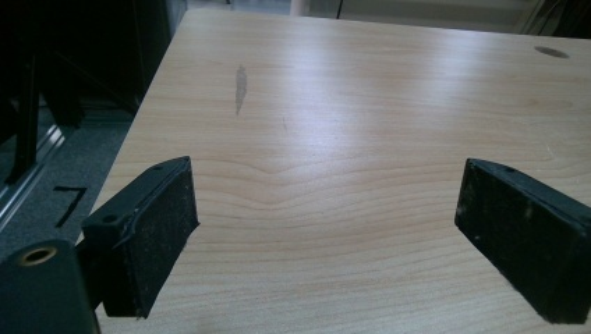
Which is closer to the camera if you compare the spot at x=226, y=306 and the spot at x=319, y=81?
Answer:
The spot at x=226, y=306 is closer to the camera.
Need to know if the spot at x=28, y=174 is further from the camera than the spot at x=562, y=106. Reply YES or NO.
Answer:
YES.
At what distance from the camera does the spot at x=308, y=77 appear?
Answer:
It's about 32.1cm away.
Which has the lower depth value, the spot at x=285, y=137 or the spot at x=252, y=49?
Answer:
The spot at x=285, y=137 sits closer.
